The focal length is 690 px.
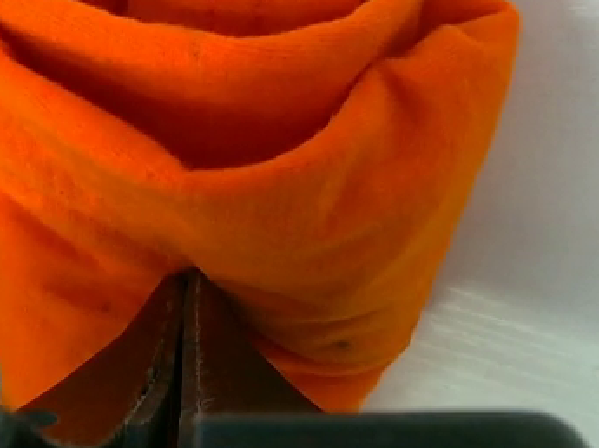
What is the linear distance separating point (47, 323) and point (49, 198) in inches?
1.40

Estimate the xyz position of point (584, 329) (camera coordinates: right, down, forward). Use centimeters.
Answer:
(5.5, 2.0, 14.2)

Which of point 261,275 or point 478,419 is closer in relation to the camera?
point 478,419

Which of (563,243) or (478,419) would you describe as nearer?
(478,419)

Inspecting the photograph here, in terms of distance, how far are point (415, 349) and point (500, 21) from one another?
0.082m

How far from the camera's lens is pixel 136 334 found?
0.105m

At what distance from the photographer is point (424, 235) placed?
123 mm

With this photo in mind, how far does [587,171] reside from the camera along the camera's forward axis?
0.415 feet

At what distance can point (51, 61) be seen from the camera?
10.7 centimetres

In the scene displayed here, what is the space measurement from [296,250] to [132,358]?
0.034 m

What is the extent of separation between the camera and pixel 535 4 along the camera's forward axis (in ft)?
0.383

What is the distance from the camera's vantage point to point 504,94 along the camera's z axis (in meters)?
0.116

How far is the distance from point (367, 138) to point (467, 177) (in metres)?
0.023

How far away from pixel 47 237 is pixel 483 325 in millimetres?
95

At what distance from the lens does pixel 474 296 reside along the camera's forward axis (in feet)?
0.495

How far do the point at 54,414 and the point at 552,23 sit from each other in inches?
3.84

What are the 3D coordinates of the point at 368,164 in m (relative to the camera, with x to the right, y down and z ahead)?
(0.011, -0.010, 0.112)

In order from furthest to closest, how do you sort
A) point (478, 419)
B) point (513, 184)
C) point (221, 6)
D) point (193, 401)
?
point (513, 184) → point (221, 6) → point (193, 401) → point (478, 419)

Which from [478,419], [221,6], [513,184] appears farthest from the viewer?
[513,184]

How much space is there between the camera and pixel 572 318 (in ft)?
0.467

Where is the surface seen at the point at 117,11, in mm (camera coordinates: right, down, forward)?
(-32, -37, 116)

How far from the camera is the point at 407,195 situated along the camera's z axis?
0.114 m

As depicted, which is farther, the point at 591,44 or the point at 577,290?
the point at 577,290
